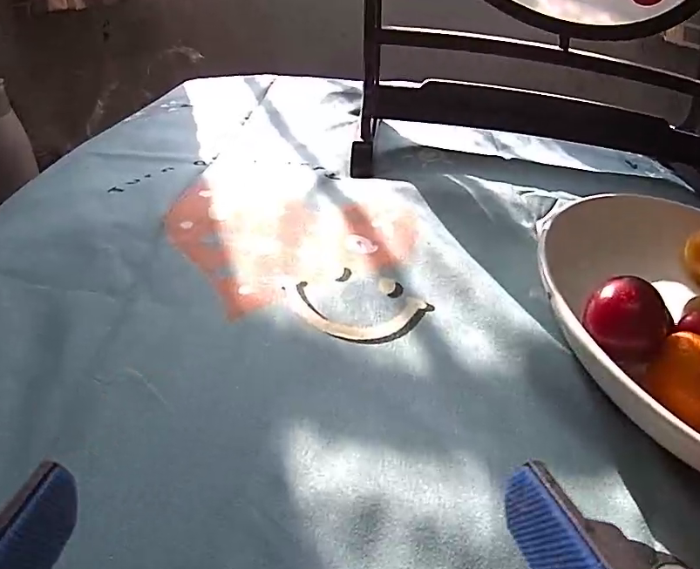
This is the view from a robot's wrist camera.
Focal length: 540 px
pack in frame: No.
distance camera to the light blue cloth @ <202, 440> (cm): 20.0
